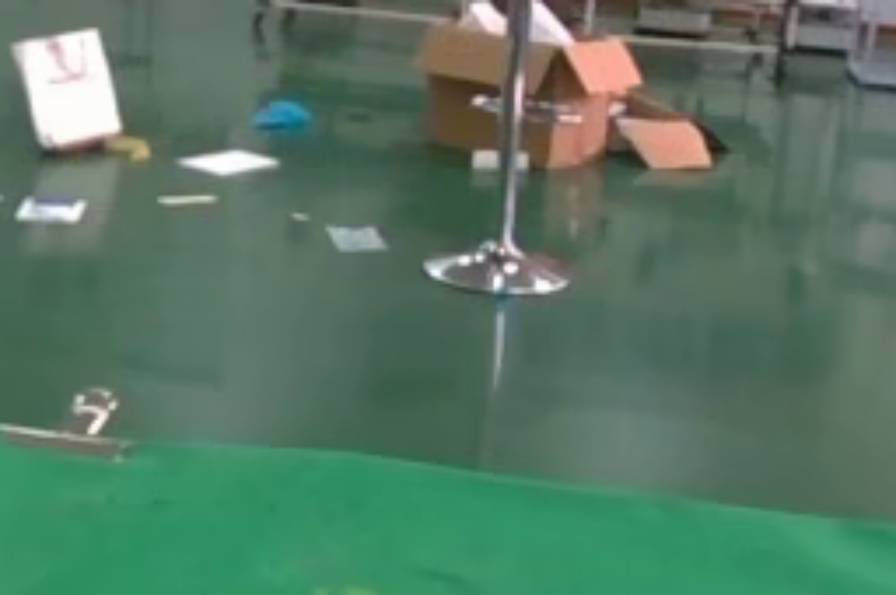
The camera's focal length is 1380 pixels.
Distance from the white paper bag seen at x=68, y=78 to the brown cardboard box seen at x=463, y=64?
121.1 cm
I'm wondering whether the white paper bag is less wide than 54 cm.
yes
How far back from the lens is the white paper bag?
411.7 cm
